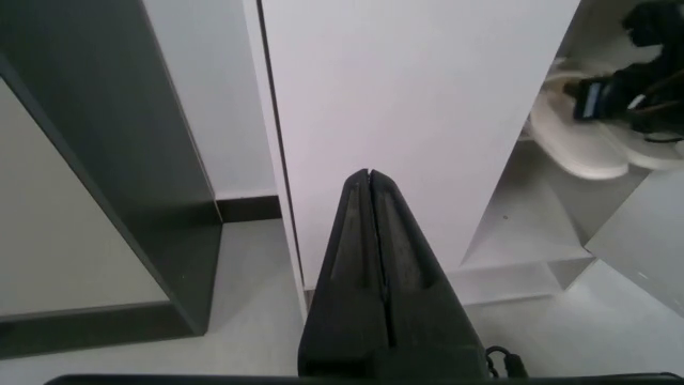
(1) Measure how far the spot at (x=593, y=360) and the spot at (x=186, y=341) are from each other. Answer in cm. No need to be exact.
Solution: 74 cm
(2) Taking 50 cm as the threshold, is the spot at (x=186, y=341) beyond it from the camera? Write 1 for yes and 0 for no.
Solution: 1
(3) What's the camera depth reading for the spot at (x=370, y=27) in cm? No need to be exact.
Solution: 27 cm
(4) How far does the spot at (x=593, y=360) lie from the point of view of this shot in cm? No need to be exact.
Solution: 62 cm
